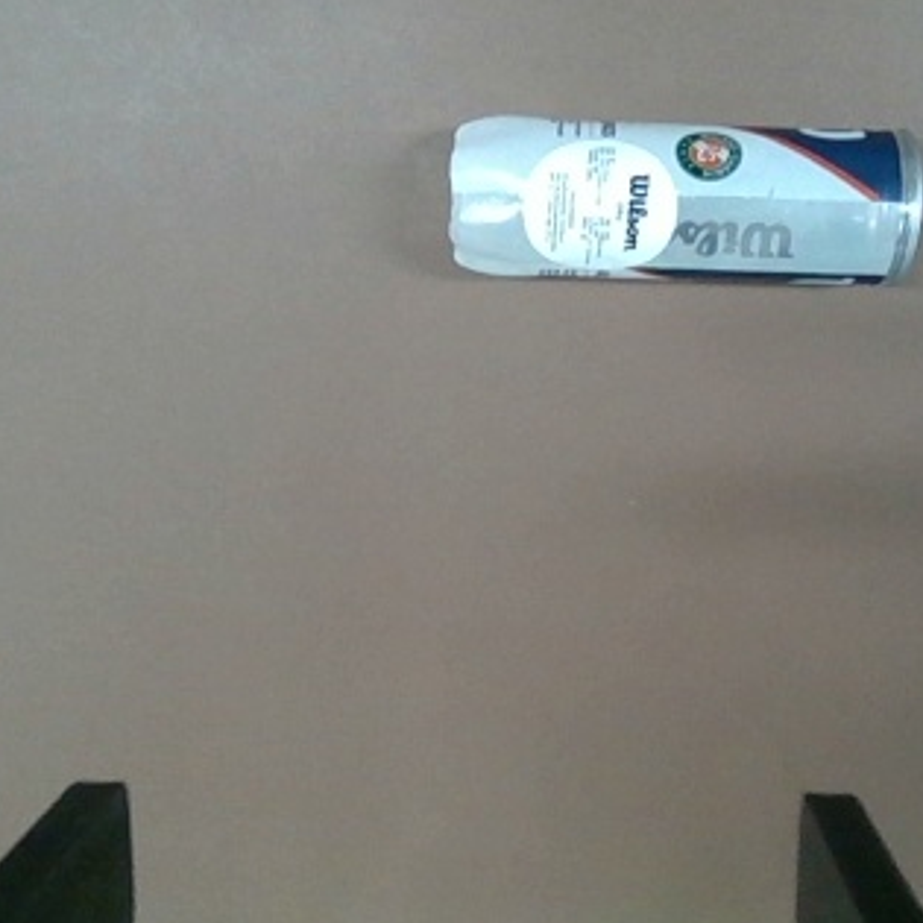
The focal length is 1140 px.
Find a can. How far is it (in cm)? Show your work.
Location: (561, 197)
Opposite edges: (452, 195), (920, 205)
Apparent size = sqrt((920 - 452)^2 + (205 - 195)^2) = 468 px
Real size ≈ 21.3 cm
Depth = focal length * real size / apparent size = 1140 * 21.3 / 468 = 51.9 cm
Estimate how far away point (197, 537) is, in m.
0.631
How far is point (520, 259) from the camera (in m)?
0.534
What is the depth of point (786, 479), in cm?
61.9
